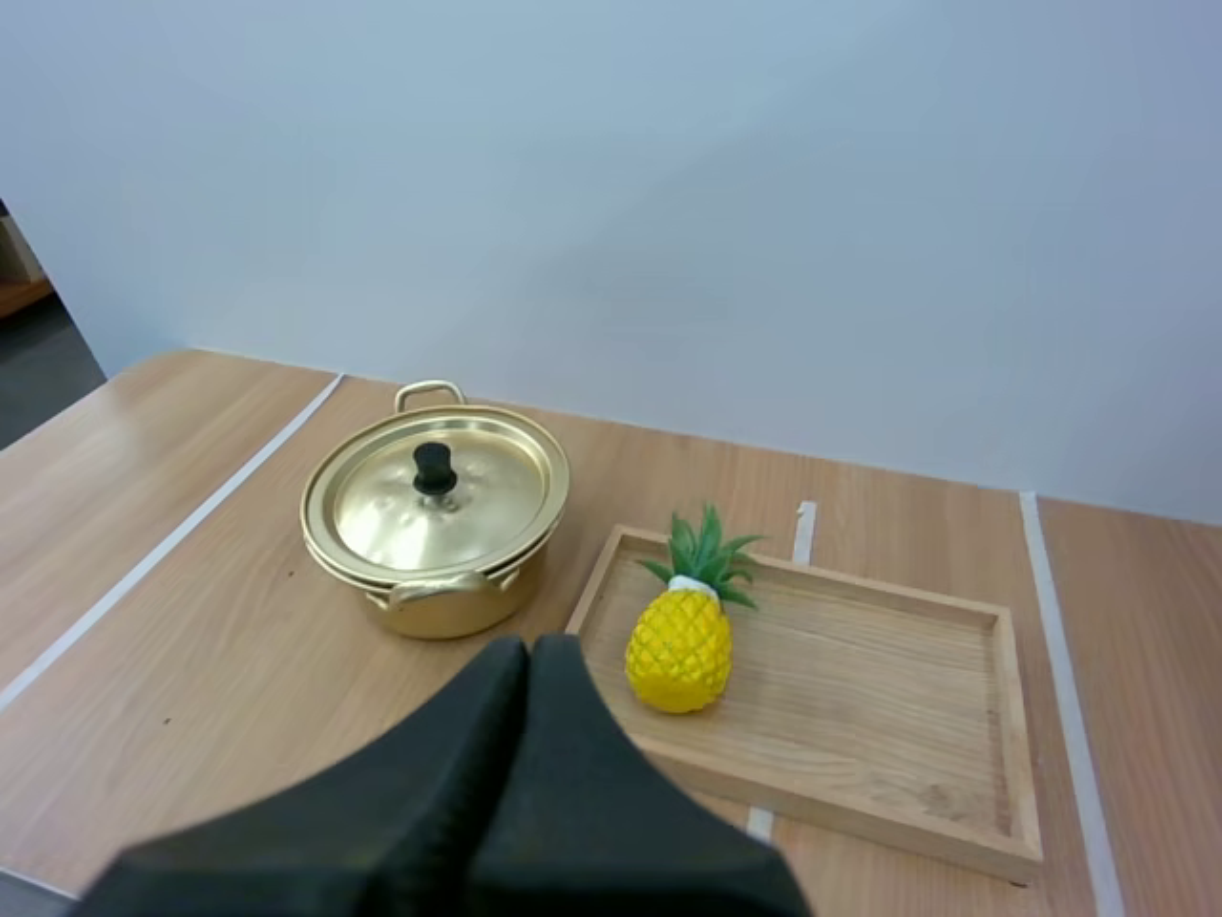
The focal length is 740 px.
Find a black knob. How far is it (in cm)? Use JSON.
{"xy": [434, 467], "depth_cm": 45.4}
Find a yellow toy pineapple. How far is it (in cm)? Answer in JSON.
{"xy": [680, 640], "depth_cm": 39.2}
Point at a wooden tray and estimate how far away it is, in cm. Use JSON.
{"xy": [900, 715], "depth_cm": 42.0}
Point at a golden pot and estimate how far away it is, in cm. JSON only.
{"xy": [434, 520], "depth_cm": 45.1}
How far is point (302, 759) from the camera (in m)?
0.410
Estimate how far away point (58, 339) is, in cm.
219.3
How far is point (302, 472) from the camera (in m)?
0.605
